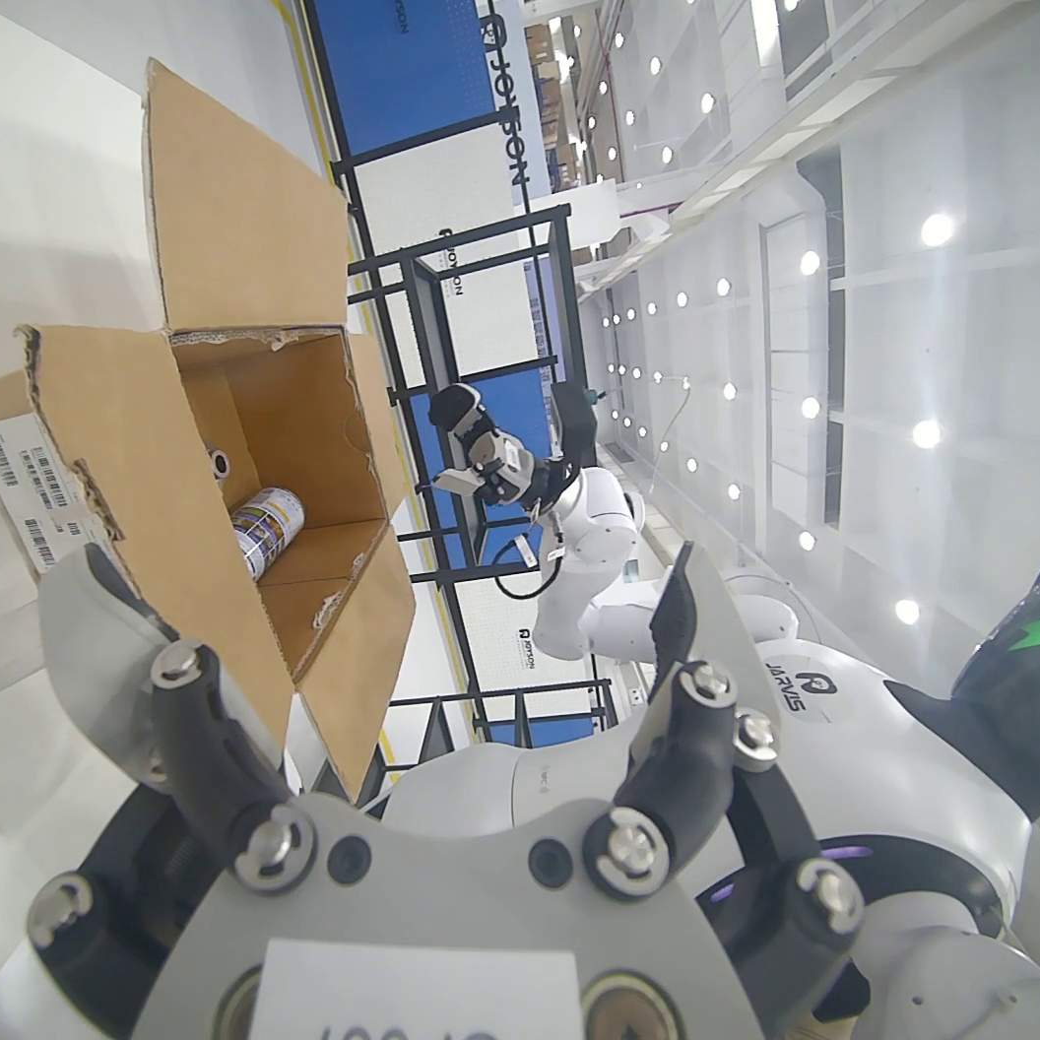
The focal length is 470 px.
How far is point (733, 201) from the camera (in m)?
4.48
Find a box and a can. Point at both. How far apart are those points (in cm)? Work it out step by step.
Box: at (242, 245), depth: about 28.4 cm
Can: at (268, 522), depth: about 47.9 cm
Difference across the image: about 17.8 cm
Depth difference = 47.9 - 28.4 = 19.5 cm
Total distance = sqrt(difference across the image^2 + depth difference^2) = sqrt(17.8^2 + 19.5^2) = 26.4 cm
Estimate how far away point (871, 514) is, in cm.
408.1
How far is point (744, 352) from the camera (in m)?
4.94
